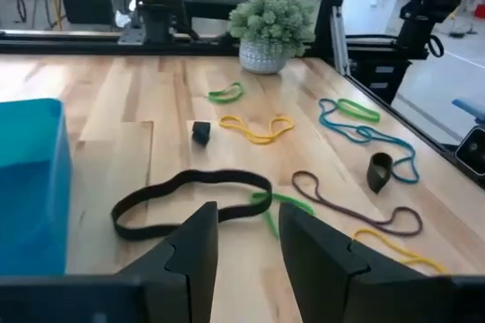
Query: Sideways move to line up with the blue bin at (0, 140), please.
Result: 23.4 centimetres left
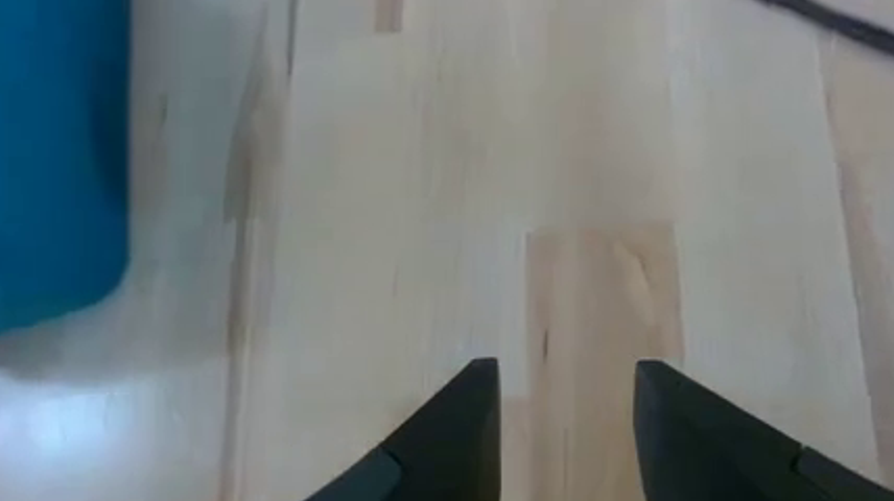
Query: Sideways move to line up with the blue bin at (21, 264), please.
Result: 15.8 centimetres left
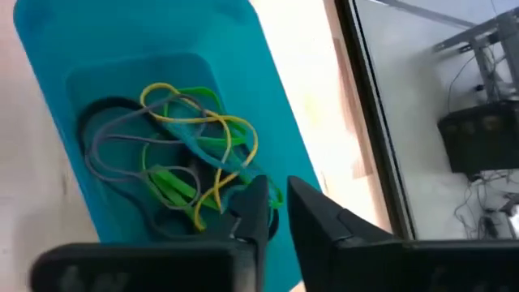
Query: Sideways move to line up with the blue bin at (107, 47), please.
Result: 10.6 centimetres left
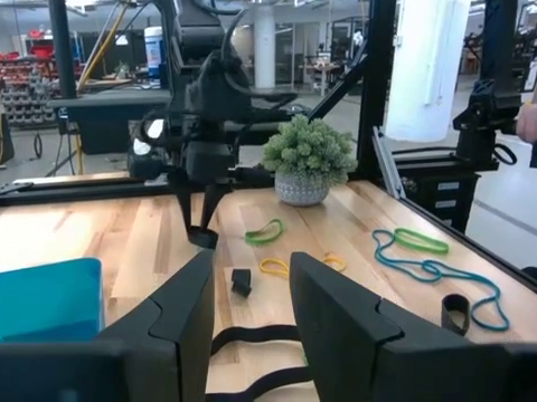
Query: Sideways move to line up with the blue bin at (31, 305), please.
Result: 19.5 centimetres left
